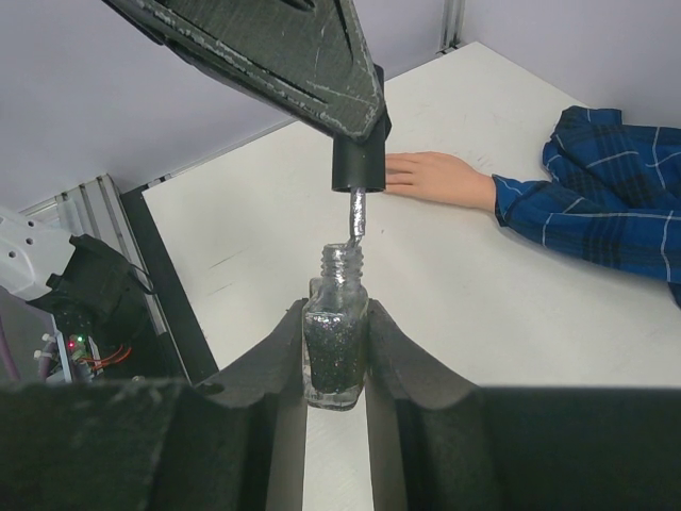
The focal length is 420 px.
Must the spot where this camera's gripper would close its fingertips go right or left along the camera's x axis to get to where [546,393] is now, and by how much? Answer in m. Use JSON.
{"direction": "right", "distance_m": 0.018}

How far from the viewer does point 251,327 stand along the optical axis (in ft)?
1.680

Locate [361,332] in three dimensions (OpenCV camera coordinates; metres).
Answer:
(0.005, 0.019, 0.110)

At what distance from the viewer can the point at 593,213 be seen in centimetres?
48.4

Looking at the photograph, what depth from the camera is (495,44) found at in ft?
2.589

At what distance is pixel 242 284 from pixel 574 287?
1.366 feet

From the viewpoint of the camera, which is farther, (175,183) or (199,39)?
(175,183)

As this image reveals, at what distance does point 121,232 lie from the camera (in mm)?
618

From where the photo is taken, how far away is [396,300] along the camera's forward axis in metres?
0.514

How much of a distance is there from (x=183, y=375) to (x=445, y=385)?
46.8cm

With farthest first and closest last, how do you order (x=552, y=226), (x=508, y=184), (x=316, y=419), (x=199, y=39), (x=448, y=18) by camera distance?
(x=448, y=18), (x=508, y=184), (x=552, y=226), (x=316, y=419), (x=199, y=39)

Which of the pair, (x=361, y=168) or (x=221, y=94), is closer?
(x=361, y=168)

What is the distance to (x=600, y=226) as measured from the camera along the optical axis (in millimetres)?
478

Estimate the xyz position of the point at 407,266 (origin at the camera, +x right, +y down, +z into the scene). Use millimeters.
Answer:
(85, 8, 541)

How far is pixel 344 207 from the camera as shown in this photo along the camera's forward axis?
1.995ft

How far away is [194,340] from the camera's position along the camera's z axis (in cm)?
51.2

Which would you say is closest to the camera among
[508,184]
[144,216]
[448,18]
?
[508,184]

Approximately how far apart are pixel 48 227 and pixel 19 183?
34.1 centimetres

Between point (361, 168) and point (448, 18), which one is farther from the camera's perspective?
point (448, 18)

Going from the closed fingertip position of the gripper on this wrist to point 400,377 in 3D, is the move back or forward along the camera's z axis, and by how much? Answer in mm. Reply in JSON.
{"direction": "back", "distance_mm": 68}

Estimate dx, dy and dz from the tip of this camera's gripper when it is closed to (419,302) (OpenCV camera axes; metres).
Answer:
(0.097, 0.034, 0.360)

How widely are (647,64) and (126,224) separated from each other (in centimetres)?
78.8

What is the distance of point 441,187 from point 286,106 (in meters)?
0.484

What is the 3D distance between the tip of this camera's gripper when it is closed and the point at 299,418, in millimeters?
47

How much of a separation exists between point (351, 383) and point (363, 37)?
0.092 meters

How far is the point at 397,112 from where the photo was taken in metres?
0.721

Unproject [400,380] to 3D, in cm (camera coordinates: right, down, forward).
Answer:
(1.1, 2.3, 7.9)
